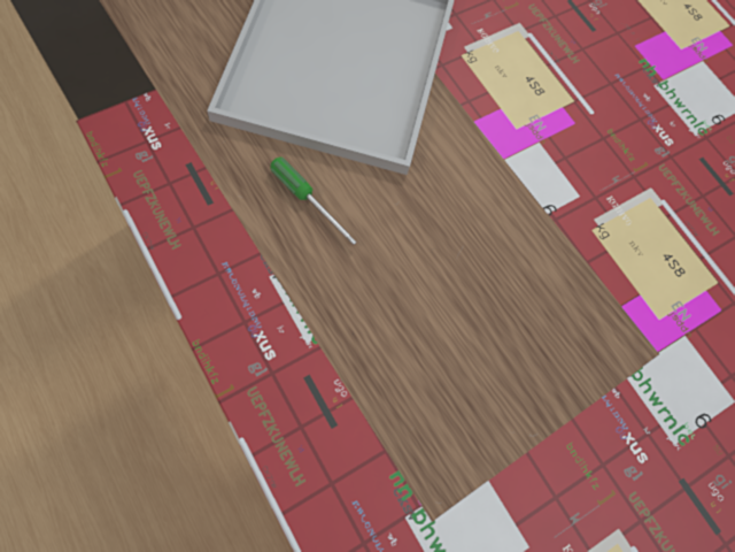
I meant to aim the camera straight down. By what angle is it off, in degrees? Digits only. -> 22
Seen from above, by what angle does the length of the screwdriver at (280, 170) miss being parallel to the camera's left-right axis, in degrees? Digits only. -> 47
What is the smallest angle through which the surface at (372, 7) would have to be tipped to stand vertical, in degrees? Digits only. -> 90
